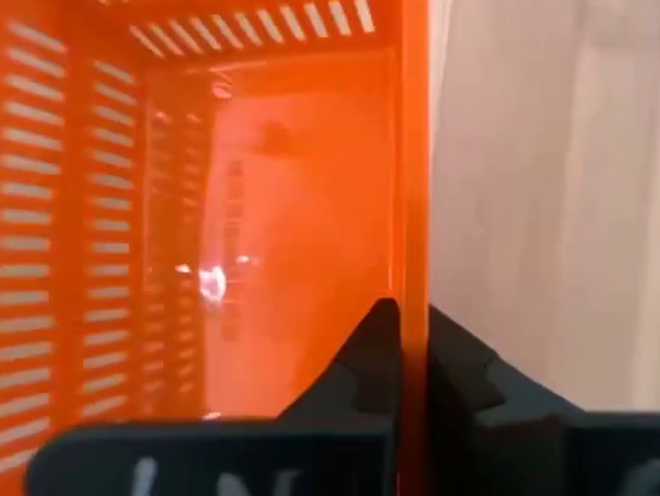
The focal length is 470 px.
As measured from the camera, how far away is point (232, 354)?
0.153 metres

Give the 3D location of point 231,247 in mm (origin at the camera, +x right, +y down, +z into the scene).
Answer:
(-32, 0, 155)

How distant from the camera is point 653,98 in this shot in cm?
15.8

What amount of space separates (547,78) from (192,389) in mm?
161

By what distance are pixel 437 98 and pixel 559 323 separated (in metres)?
0.088

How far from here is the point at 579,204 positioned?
0.515 feet

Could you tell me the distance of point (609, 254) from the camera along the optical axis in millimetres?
156

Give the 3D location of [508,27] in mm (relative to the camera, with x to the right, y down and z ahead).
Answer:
(63, -77, 159)

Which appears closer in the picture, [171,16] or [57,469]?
[57,469]

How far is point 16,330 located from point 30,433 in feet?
0.088

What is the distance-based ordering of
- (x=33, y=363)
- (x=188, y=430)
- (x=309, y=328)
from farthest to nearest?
(x=309, y=328), (x=33, y=363), (x=188, y=430)

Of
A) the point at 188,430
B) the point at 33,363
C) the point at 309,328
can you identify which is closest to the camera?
the point at 188,430

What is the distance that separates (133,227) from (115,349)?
1.51 inches

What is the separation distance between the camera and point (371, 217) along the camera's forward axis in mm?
149

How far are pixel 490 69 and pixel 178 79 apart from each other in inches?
4.22

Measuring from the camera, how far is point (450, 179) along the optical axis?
15.8cm

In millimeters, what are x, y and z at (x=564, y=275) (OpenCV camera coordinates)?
(82, 10, 156)

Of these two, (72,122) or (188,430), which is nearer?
(188,430)

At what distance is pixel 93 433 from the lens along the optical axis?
35mm

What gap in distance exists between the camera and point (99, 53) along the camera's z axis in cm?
14.5

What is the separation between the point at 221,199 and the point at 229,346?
48mm

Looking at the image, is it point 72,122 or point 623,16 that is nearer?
point 72,122

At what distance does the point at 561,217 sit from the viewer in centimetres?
15.7
